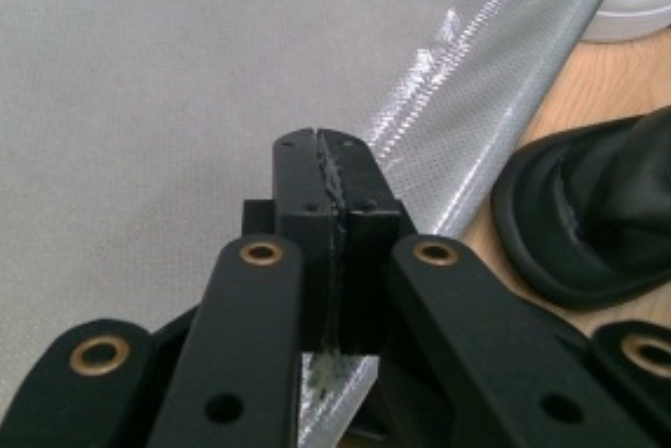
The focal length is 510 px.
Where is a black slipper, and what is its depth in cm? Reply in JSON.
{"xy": [629, 195], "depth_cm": 29.5}
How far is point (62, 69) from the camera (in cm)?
12.7
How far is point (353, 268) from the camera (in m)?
0.081
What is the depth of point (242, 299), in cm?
6.4
